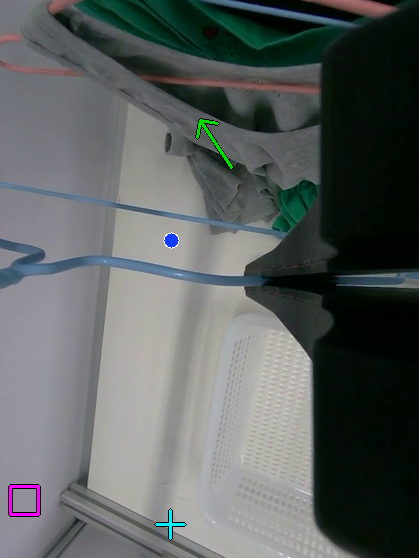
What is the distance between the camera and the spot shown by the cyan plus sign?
26.7 inches
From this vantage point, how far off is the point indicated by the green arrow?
11.4 inches
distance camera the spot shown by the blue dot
23.3 inches
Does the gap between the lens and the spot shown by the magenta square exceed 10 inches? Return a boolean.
true
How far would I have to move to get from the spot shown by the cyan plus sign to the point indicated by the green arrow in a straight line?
29.4 inches
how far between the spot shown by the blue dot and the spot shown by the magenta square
21.7 inches
